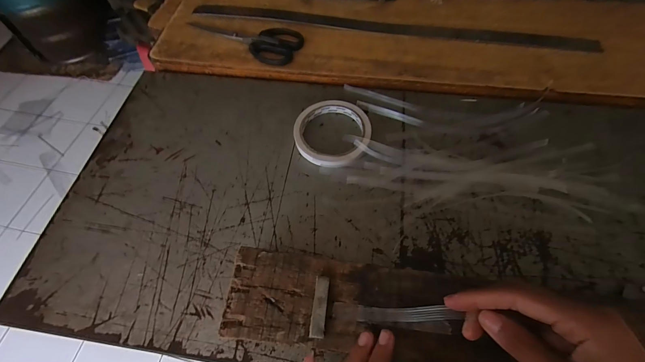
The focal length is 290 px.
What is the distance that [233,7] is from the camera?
48.9 centimetres

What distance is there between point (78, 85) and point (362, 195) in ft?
6.599

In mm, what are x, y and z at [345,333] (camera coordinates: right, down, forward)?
(18, 117, 222)

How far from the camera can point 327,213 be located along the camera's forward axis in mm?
320

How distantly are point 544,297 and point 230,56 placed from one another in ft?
1.482

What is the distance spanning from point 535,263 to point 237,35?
485 millimetres

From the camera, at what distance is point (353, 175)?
1.116ft

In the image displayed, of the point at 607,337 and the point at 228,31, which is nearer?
the point at 607,337

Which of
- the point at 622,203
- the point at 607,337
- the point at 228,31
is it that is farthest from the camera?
the point at 228,31

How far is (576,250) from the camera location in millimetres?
290

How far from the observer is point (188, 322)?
27.3 centimetres

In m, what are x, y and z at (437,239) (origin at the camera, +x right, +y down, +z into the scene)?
(0.120, 0.061, 0.301)

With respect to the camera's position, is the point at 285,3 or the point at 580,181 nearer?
the point at 580,181

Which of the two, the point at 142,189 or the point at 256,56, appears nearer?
the point at 142,189

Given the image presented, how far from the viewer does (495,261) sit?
0.948ft

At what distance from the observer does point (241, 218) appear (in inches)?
12.61

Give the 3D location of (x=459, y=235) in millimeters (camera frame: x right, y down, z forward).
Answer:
(143, 58, 302)

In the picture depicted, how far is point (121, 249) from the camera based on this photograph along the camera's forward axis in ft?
1.014

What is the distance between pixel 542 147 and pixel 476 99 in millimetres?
99

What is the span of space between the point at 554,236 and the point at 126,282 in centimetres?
44.0

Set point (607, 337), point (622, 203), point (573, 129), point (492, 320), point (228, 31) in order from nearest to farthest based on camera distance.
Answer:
point (607, 337), point (492, 320), point (622, 203), point (573, 129), point (228, 31)

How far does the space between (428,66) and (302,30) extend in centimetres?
20.1

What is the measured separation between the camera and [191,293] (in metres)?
0.285
